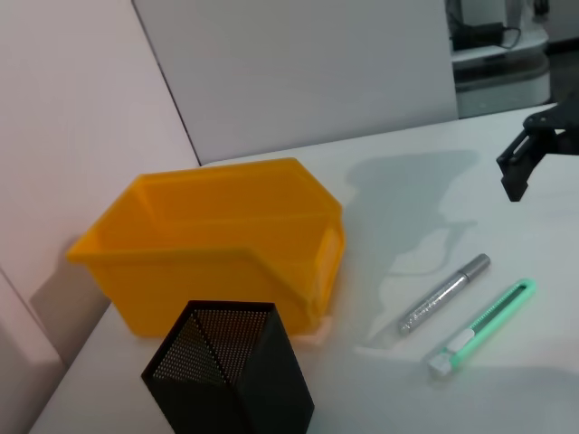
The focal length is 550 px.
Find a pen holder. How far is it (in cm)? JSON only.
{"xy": [223, 374], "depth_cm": 41.4}
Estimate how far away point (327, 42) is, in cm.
74.3
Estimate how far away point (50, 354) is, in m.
0.559
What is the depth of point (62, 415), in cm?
49.9
